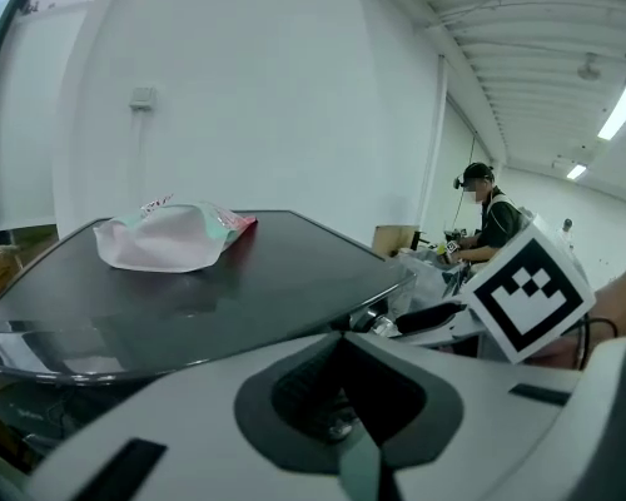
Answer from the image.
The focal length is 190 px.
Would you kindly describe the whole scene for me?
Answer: A pale, crinkled packet with some red on it lies on a dark, glossy table in a white-walled room. Parts of a gripper and a black-and-white square marker fill the foreground. On the right, a person wearing a cap and dark top stands further back under ceiling lights.
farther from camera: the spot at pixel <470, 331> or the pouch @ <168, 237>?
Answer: the pouch @ <168, 237>
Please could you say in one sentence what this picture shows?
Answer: It shows a wide-angle view from a gripper facing a dark table with a packet on it, while a person works in the background.
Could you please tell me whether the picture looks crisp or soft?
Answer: The picture looks rather soft, with fine details blurred.
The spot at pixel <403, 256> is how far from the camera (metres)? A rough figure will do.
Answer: 1.33 m
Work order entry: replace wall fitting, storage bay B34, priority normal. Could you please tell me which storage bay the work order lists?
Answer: Bay B34
